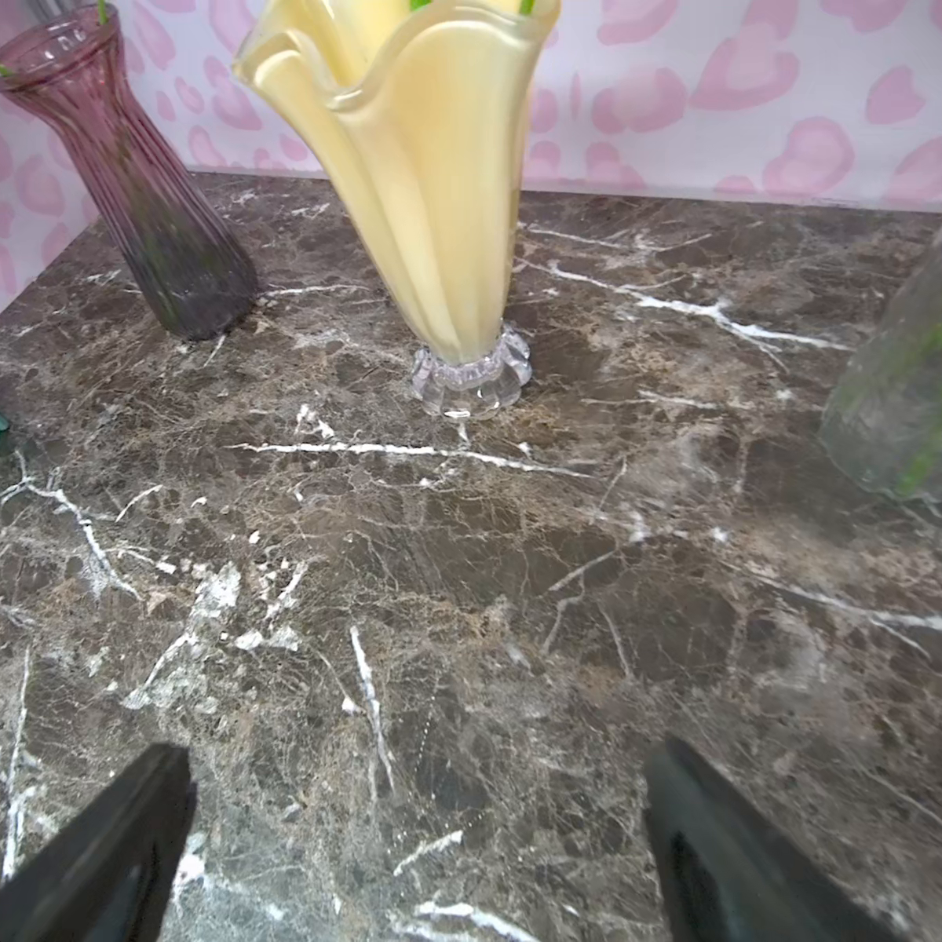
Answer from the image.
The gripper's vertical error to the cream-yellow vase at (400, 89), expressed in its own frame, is 12 cm up.
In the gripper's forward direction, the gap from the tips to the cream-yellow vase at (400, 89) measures 18 cm.
